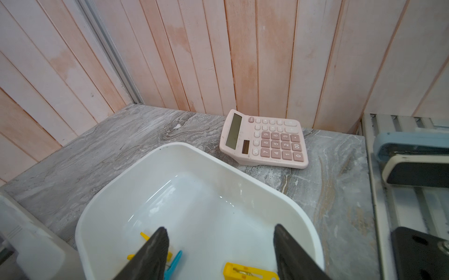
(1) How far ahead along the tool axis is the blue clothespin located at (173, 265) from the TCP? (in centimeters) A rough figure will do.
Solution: About 4 centimeters along the axis.
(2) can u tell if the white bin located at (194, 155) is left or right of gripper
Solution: The answer is left.
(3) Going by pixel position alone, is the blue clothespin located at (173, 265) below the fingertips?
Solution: Yes.
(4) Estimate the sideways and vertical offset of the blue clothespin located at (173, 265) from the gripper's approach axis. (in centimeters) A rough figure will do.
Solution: Move the gripper 5 centimeters left and 11 centimeters down.
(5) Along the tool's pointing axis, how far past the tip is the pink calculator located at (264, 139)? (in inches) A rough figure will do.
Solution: That'd be 8 inches.
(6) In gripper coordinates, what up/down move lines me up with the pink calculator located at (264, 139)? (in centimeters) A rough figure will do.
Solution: For the arm to point straight at the pink calculator located at (264, 139), its up/down shift in the gripper's frame is 3 centimeters down.
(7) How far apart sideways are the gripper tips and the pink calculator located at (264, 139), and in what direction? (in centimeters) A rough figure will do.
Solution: It's 8 centimeters right.
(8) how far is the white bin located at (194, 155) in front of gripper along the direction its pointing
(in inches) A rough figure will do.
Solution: Around 6 inches forward.
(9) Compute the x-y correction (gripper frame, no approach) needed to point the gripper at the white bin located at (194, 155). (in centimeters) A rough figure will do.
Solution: The in-plane displacement from the gripper axis to the white bin located at (194, 155) amounts to 4 centimeters left and 3 centimeters down.
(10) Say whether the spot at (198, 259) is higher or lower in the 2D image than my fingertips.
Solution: In the 2D image, the spot at (198, 259) appears lower than the fingertips.
